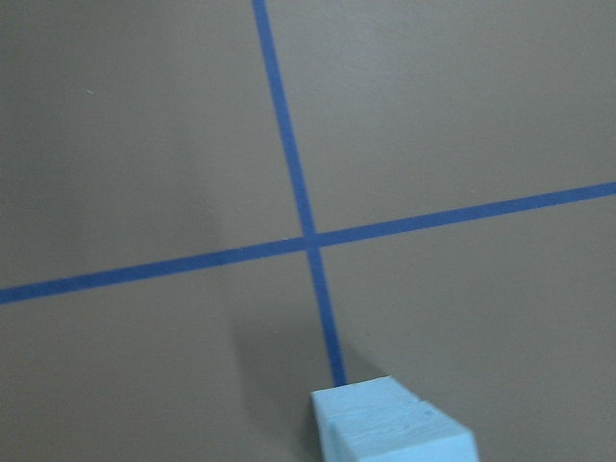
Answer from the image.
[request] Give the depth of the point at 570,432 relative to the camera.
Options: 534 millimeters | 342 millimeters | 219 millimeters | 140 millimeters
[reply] 342 millimeters
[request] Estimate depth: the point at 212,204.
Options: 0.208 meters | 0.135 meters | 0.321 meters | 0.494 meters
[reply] 0.321 meters
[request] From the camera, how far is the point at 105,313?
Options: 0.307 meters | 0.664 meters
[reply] 0.307 meters
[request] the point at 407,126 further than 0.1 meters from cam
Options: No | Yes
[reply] Yes
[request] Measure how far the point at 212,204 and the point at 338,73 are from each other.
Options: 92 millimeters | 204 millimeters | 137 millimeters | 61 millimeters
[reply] 137 millimeters
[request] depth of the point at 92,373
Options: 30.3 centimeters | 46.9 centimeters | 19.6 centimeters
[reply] 30.3 centimeters
